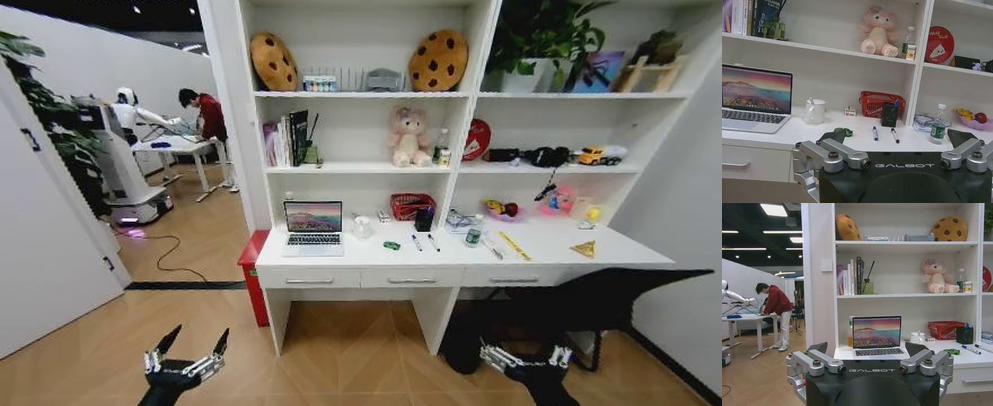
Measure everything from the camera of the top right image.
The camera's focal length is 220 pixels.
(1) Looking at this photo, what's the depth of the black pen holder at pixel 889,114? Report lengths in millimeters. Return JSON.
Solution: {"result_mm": 1071}
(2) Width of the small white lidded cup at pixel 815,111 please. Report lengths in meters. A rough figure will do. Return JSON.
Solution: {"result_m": 0.09}
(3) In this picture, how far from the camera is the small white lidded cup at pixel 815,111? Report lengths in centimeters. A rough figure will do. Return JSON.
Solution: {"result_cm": 95}
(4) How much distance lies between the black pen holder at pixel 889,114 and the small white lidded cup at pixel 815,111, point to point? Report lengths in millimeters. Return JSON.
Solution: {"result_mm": 353}
